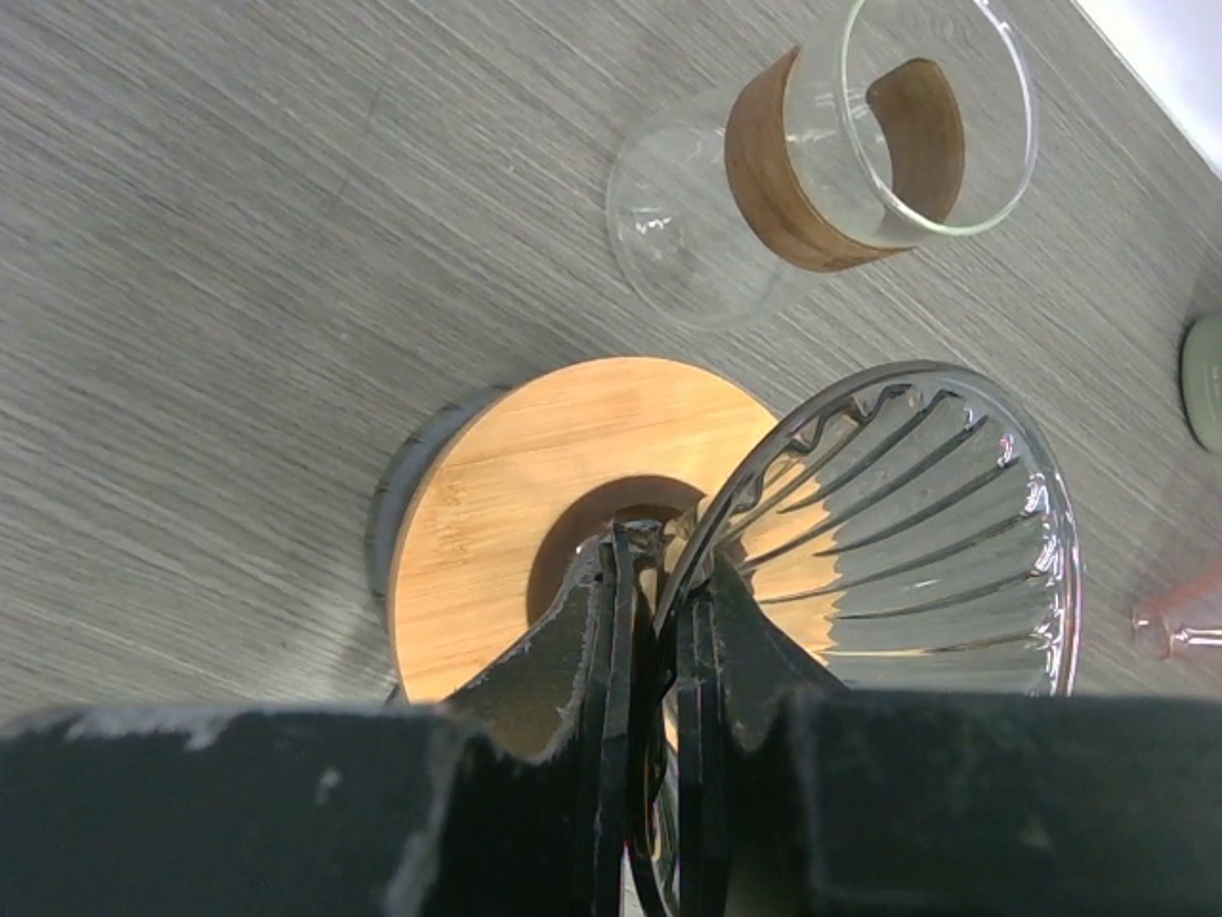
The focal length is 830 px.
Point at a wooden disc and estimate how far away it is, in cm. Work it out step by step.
Location: (516, 490)
Opposite edges: (386, 610), (701, 368)
Span in pixels = √((701 - 386)² + (610 - 368)²) = 397 px
Actual span ≈ 9.5 cm
Distance = focal length × actual span / span in pixels = 830 × 9.5 / 397 = 19.9 cm
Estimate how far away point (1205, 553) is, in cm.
49.7
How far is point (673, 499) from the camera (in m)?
0.209
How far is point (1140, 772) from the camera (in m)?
0.032
